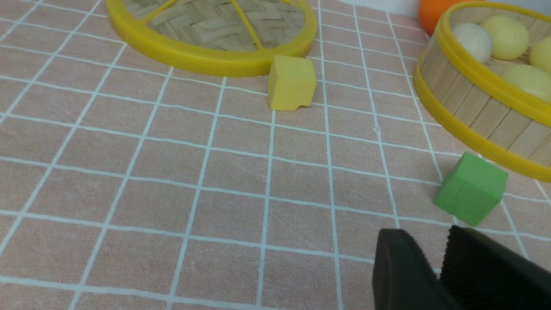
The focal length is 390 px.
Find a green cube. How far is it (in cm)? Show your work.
Location: (471, 189)
Endpoints: (456, 217), (488, 162)
Apparent size = √((488 − 456)² + (217 − 162)²) = 64 px
Real size ≈ 5.0 cm
Depth = focal length × real size ÷ apparent size = 390 × 5.0 ÷ 64 = 30.5 cm
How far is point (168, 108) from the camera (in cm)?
33.7
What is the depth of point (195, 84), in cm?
36.8
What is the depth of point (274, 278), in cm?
24.7
